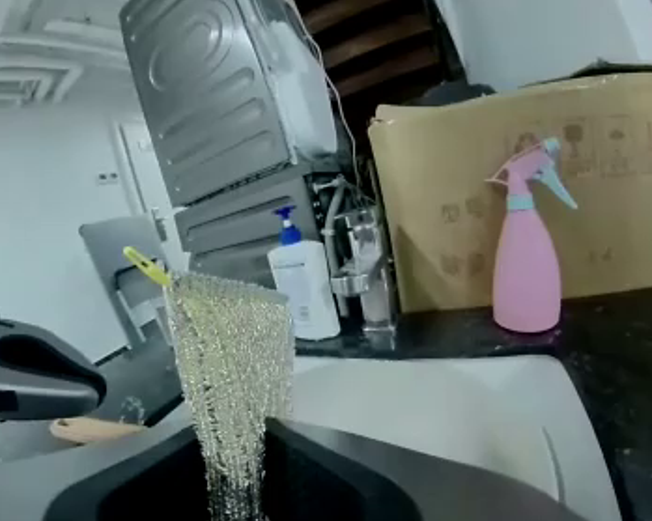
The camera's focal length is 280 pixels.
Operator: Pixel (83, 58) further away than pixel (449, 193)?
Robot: Yes
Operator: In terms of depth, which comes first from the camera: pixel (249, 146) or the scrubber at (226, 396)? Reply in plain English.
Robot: I'd say the scrubber at (226, 396).
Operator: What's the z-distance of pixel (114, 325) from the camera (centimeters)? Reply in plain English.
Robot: Roughly 171.2 cm.
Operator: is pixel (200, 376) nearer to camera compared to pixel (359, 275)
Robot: Yes
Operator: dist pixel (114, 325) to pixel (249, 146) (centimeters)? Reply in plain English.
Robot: Best guess: 189.3 cm.
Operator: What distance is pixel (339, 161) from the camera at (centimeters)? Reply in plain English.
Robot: 93.4 cm.
